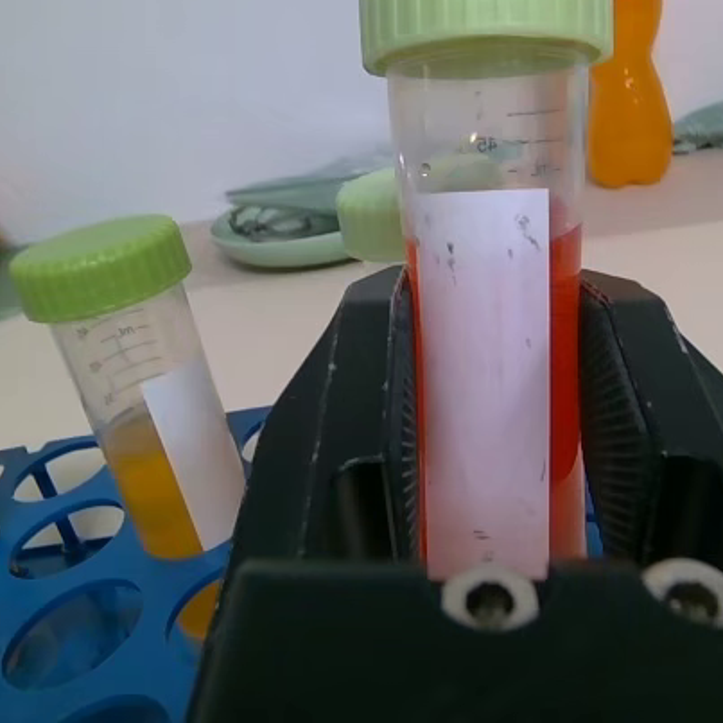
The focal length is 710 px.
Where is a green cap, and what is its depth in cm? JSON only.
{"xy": [97, 270], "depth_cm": 13.9}
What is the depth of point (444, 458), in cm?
9.3
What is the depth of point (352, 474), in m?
0.066
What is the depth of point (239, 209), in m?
0.541
